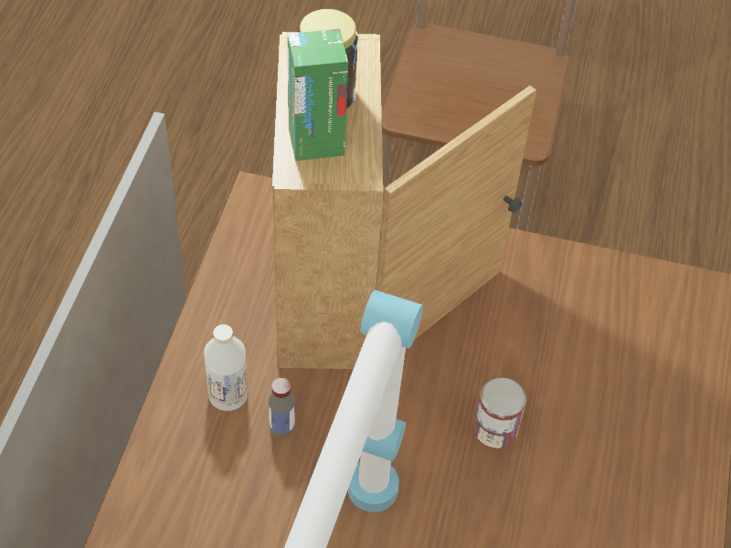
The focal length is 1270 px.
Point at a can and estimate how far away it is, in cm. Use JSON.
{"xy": [499, 412], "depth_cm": 202.1}
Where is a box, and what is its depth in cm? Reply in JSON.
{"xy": [317, 93], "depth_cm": 175.2}
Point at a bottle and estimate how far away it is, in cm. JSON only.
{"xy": [281, 408], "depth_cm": 203.2}
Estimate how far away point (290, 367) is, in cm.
218.6
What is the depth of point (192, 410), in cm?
212.8
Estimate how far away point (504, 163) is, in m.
2.047
